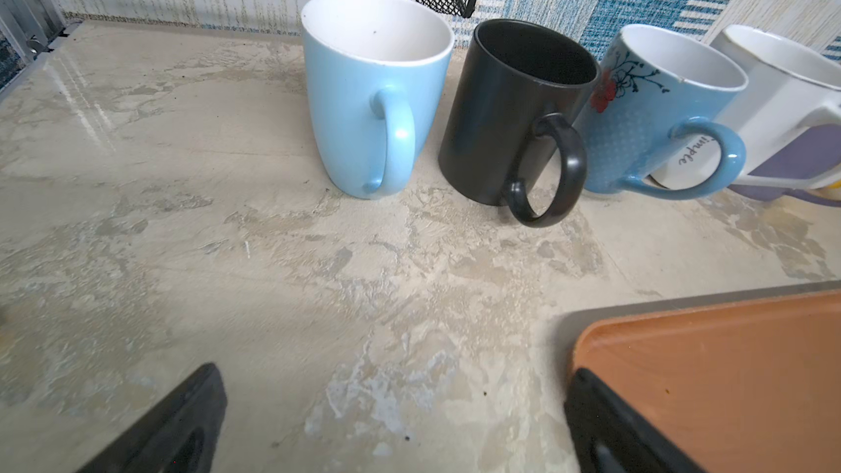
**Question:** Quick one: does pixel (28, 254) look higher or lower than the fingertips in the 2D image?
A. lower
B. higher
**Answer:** B

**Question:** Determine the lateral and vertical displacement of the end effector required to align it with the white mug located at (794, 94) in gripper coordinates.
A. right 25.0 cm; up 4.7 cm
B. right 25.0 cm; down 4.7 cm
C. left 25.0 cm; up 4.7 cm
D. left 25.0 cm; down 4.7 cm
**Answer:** A

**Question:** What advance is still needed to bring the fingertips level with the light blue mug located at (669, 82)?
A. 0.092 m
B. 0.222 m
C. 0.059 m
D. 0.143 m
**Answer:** D

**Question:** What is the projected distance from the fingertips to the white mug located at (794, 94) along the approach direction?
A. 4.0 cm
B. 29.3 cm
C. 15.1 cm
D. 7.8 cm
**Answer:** C

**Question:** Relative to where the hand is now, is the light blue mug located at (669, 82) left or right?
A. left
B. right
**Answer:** B

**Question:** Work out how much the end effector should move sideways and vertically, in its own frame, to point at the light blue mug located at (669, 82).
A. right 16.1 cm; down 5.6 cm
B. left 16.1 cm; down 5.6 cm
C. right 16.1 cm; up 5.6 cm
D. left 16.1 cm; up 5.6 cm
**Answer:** C

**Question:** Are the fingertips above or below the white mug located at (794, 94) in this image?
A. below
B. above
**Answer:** A

